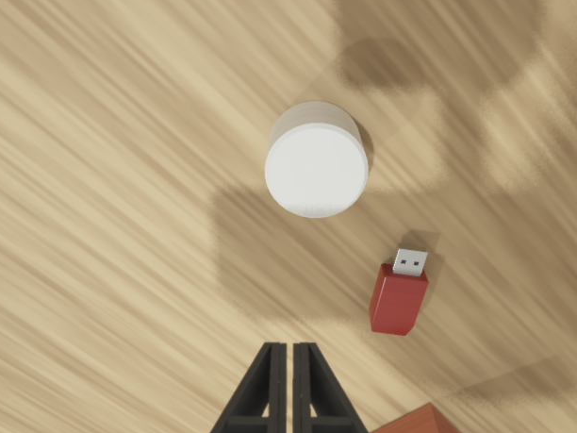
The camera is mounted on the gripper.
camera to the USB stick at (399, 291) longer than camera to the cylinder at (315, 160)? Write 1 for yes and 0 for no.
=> 1
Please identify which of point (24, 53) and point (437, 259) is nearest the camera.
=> Point (24, 53)
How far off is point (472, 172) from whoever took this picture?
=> 0.200 metres
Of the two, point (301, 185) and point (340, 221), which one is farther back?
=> Point (340, 221)
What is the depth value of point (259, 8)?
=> 0.173 metres
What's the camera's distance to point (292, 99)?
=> 0.187 metres
